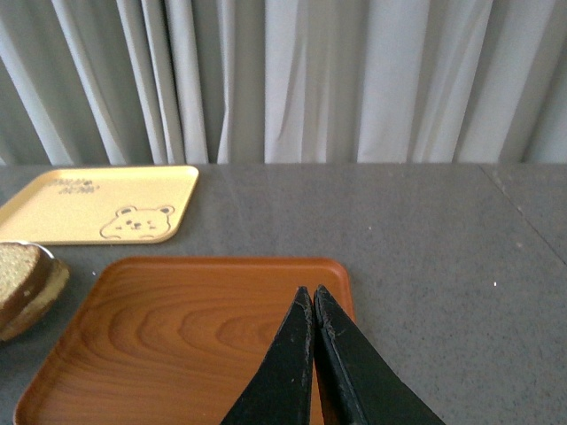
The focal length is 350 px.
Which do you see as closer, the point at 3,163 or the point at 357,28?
the point at 357,28

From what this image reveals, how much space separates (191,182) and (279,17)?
31.2 centimetres

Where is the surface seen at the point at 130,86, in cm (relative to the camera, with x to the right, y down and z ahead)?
(-28.3, -24.1, 64.8)

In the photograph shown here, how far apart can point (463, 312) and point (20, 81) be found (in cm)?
79.3

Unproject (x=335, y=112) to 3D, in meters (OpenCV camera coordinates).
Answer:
(0.095, -0.193, 0.653)

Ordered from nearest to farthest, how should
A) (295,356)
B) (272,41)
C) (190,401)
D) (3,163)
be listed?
(295,356) < (190,401) < (272,41) < (3,163)

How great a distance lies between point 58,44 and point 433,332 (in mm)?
745

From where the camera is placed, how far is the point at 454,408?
0.309 m

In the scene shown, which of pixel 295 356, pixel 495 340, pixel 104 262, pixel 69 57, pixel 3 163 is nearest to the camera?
pixel 295 356

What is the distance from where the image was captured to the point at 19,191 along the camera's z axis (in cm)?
63.9

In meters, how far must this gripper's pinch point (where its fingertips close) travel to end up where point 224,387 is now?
0.271

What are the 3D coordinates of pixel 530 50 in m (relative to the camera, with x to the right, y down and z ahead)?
(0.391, -0.263, 0.555)

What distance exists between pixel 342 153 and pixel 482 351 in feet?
1.472

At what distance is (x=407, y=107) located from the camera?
2.004 ft

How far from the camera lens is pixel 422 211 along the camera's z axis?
0.561 metres

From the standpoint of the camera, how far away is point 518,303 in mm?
404

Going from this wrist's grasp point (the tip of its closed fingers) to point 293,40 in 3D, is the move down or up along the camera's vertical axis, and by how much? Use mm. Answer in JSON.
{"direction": "up", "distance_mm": 299}

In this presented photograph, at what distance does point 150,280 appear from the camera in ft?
1.449

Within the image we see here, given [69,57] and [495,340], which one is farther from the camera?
[69,57]

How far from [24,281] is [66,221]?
243 mm

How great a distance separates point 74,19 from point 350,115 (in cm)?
49.1

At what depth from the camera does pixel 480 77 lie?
594 millimetres

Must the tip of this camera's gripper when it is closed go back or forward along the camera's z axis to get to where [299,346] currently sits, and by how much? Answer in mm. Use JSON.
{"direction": "back", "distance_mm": 27}

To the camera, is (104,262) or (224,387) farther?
(104,262)

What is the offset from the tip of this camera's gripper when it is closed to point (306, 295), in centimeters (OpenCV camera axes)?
(-0.2, -0.2, -0.7)

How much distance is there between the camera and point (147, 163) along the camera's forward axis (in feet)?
2.434

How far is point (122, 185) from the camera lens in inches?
25.31
